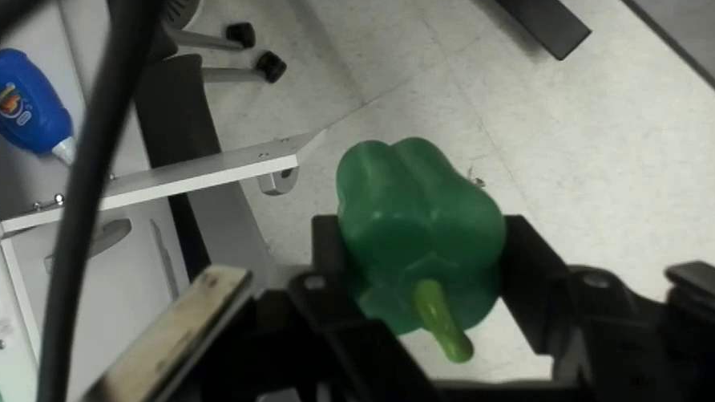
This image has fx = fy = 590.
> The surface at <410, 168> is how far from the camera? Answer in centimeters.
The surface at <410, 168> sits about 17.0 cm away.
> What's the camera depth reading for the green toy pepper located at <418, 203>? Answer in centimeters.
It's about 15.1 cm away.
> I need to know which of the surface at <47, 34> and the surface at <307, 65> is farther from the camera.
The surface at <307, 65>, it's more distant.
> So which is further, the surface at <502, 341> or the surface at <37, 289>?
It's the surface at <502, 341>.
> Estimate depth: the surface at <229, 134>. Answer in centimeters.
It's 123.8 cm away.
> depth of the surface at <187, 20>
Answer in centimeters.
Estimated at 115.6 cm.
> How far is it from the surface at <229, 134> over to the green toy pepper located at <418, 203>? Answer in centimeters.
About 113.4 cm, straight-line.
